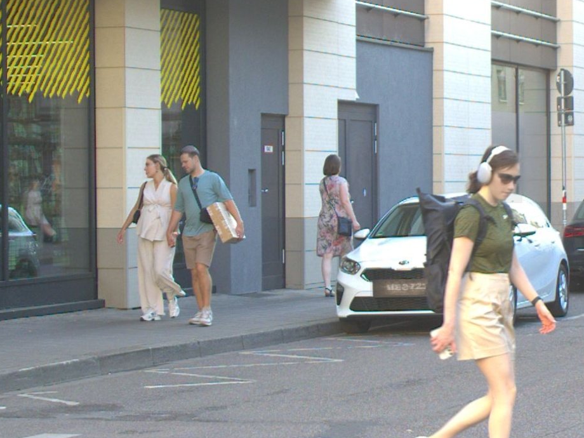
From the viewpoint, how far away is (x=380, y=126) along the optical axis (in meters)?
30.2

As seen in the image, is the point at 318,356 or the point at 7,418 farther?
the point at 318,356

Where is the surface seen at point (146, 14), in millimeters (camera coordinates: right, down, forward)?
(-1549, -2154, 23170)

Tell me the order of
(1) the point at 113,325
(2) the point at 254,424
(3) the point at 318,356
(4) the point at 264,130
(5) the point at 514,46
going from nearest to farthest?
(2) the point at 254,424 → (3) the point at 318,356 → (1) the point at 113,325 → (4) the point at 264,130 → (5) the point at 514,46

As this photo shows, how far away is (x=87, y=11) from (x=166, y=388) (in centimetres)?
623

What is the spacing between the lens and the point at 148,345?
20048 mm

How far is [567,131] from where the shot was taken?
4121 cm

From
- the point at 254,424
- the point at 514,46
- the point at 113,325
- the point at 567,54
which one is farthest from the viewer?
the point at 567,54

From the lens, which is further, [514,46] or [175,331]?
[514,46]

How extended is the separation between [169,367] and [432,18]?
15167 mm

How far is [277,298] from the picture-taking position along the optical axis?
26615mm

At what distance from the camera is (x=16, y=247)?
87.3ft

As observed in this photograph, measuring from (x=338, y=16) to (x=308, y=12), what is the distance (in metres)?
0.58

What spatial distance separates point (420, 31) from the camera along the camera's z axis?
104 ft

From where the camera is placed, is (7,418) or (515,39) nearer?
(7,418)

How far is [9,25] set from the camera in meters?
21.1

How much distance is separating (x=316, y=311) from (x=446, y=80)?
323 inches

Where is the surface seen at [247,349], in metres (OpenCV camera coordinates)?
(-0.40, 1.19, 20.00)

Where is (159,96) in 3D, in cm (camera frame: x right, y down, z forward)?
(-143, -130, 2332)

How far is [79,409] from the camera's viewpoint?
1599 centimetres

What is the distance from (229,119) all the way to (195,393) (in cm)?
919

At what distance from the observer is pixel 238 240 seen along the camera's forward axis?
2150 centimetres

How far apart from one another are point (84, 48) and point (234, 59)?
12.0 ft
